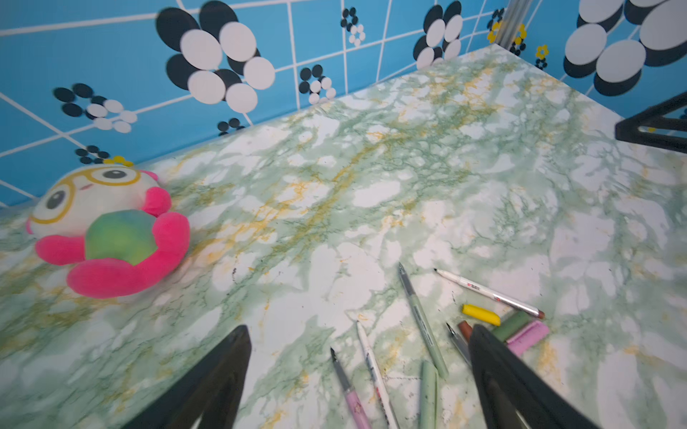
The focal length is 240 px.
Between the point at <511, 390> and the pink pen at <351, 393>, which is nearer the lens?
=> the point at <511, 390>
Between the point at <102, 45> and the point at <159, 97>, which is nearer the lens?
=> the point at <102, 45>
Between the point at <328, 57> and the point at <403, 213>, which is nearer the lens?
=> the point at <403, 213>
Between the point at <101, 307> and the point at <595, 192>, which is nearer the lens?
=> the point at <101, 307>
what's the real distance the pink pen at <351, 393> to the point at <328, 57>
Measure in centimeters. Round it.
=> around 52 cm
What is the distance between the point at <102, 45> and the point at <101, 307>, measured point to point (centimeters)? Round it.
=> around 32 cm
